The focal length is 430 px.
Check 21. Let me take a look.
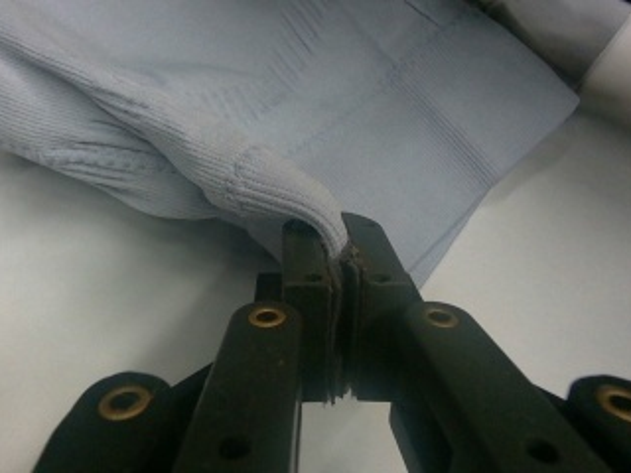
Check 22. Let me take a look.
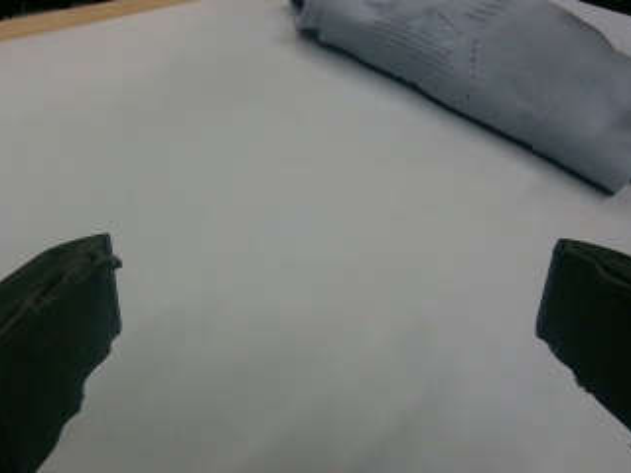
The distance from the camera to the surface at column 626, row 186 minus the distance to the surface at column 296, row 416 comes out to 0.118 meters.
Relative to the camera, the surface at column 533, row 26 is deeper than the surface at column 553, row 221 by 0.044 meters.
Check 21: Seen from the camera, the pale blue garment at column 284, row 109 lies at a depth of 0.169 meters.
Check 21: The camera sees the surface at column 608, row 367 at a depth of 0.145 meters.
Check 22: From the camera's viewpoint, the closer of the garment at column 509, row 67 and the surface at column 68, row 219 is the surface at column 68, row 219.
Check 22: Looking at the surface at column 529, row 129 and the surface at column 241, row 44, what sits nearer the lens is the surface at column 529, row 129.
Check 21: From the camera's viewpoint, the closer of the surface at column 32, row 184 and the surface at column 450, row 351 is the surface at column 450, row 351.
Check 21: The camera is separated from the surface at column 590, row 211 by 0.176 meters.
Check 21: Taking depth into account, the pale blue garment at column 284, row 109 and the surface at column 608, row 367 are 0.144 meters apart.
